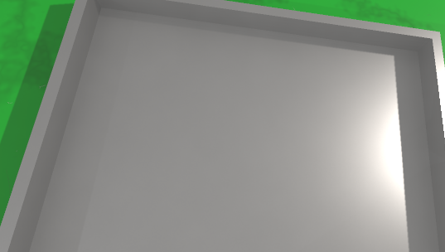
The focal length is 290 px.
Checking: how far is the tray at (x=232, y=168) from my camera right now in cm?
It's 16.8 cm away.
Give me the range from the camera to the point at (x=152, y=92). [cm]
Somewhere near 18.4 cm.
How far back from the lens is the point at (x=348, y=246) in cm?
I'd say 15.3 cm.
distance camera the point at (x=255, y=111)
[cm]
The depth is 17.9 cm.
